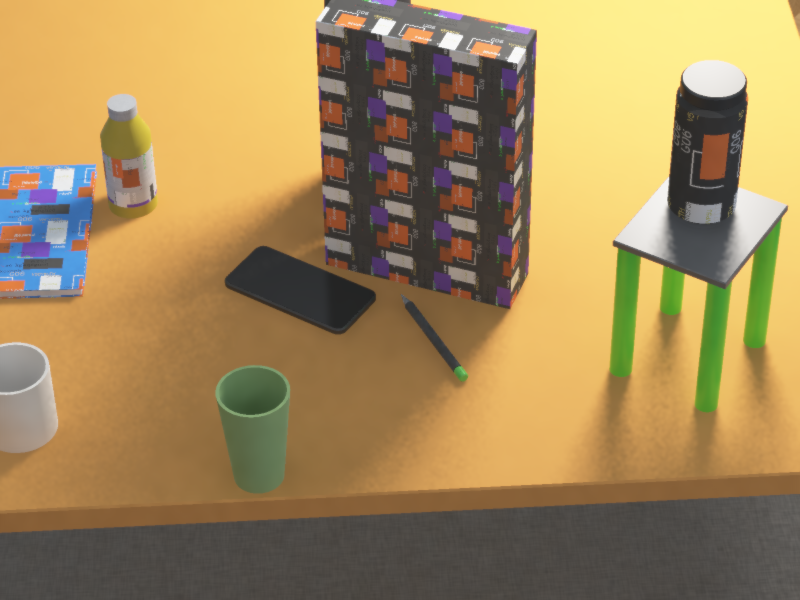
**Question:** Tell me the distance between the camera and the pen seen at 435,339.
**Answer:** 225 cm.

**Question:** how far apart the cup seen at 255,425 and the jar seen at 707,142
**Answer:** 48 cm.

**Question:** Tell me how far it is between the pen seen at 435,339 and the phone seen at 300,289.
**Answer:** 16 cm.

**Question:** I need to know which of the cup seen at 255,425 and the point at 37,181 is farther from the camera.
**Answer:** The point at 37,181.

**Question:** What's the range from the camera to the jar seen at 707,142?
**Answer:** 206 cm.

